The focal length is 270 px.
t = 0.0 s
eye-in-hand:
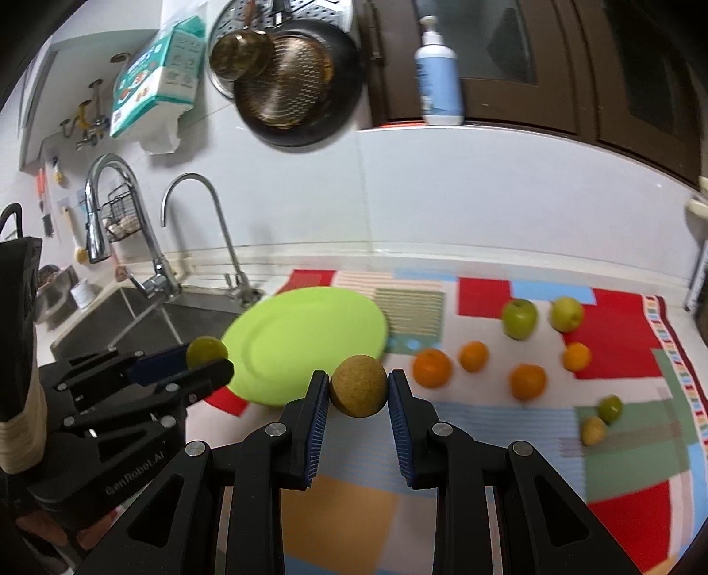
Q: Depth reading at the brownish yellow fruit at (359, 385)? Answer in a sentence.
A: It's roughly 10.7 centimetres from the lens.
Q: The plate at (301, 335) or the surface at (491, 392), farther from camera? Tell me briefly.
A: Probably the plate at (301, 335).
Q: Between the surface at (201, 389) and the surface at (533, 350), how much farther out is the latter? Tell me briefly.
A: About 15.4 centimetres further away.
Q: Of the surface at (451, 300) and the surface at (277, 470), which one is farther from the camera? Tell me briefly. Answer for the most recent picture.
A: the surface at (451, 300)
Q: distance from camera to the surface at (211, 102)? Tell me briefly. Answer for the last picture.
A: Roughly 36.0 centimetres.
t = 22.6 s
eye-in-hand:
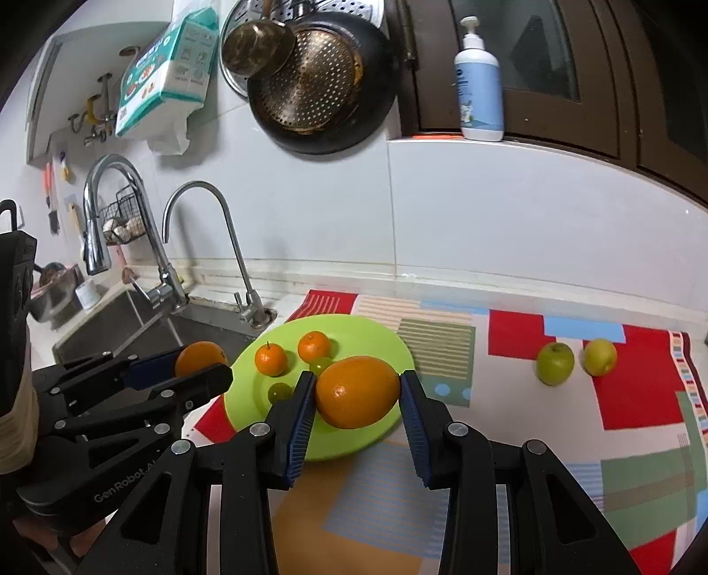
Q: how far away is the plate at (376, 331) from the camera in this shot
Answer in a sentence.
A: Its depth is about 35.1 centimetres.
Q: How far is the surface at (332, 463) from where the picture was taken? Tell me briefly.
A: About 22.1 centimetres.
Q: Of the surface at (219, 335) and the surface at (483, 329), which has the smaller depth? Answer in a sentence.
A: The surface at (483, 329) sits closer.
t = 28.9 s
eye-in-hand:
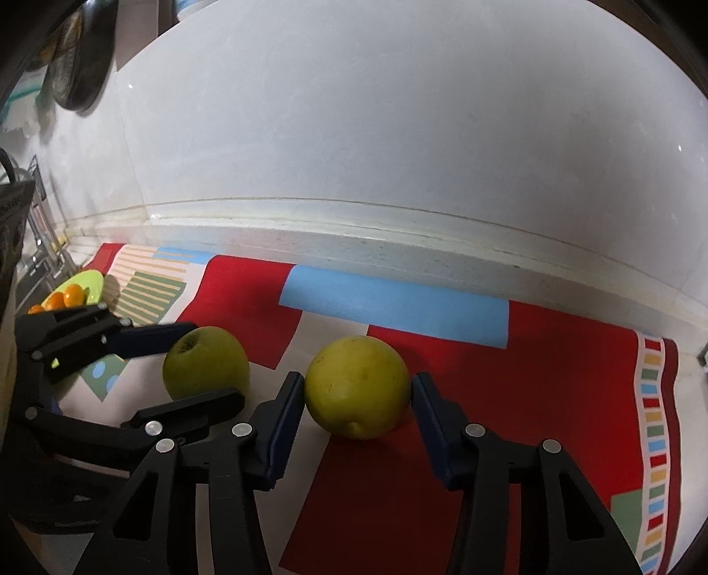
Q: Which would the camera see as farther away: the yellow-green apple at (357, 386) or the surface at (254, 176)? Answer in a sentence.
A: The surface at (254, 176) is further away.
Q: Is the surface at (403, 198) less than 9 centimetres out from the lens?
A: no
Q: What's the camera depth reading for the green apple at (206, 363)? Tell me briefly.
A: Maybe 11.2 centimetres.
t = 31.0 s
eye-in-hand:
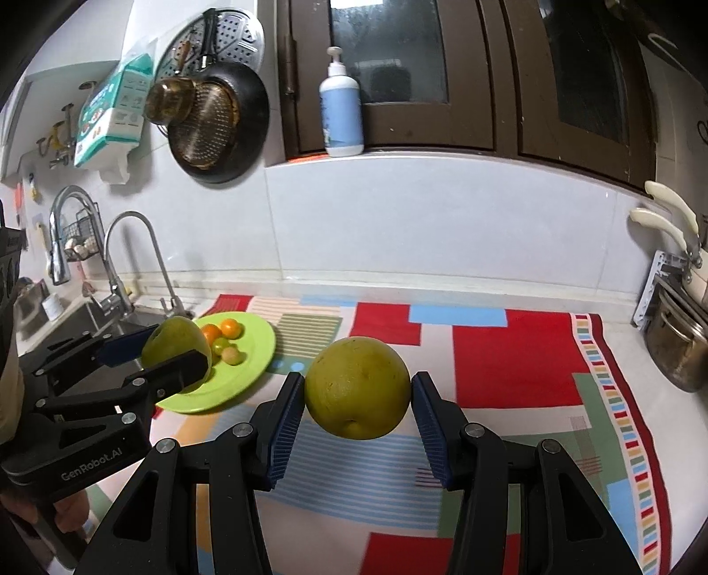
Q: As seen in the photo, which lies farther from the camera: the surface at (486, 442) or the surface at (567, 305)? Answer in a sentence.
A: The surface at (567, 305) is deeper.
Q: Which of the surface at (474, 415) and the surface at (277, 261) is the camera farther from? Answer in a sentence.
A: The surface at (277, 261) is the more distant one.
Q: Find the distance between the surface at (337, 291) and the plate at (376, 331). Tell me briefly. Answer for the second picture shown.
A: Close to 13.5 centimetres.
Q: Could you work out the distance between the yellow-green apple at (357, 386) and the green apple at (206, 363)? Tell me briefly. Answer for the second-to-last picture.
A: Roughly 7.2 centimetres.
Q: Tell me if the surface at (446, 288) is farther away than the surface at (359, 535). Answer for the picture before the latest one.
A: yes
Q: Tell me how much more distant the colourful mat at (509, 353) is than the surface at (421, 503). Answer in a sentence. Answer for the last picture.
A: The gap is 14.5 centimetres.
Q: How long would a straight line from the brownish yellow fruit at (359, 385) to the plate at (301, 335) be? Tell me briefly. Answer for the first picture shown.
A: Estimated: 25.9 centimetres.
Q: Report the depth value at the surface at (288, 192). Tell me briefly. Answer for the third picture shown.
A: Roughly 19.2 centimetres.
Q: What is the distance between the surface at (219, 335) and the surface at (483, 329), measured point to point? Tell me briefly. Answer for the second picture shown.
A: About 43.5 centimetres, straight-line.
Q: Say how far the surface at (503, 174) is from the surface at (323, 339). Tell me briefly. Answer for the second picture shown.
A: ~30.8 centimetres
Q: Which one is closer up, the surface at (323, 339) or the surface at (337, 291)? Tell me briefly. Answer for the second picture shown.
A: the surface at (323, 339)
